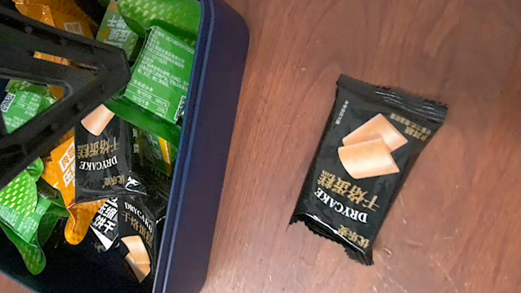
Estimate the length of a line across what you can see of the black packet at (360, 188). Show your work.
True size ≈ 8.0 cm
Endpoints: (341, 244), (395, 89)
Apparent size = √((395 - 341)² + (244 - 89)²) = 164 px
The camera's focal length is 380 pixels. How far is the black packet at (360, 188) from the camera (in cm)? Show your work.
Distance from the camera = focal length · true size / apparent size = 380 · 8.0 / 164 = 18.5 cm
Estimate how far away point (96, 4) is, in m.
0.280
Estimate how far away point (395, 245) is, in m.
0.198
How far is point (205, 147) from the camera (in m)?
0.209
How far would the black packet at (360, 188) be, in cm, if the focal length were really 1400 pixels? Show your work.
Distance from the camera = focal length · true size / apparent size = 1400 · 8.0 / 164 = 68.3 cm
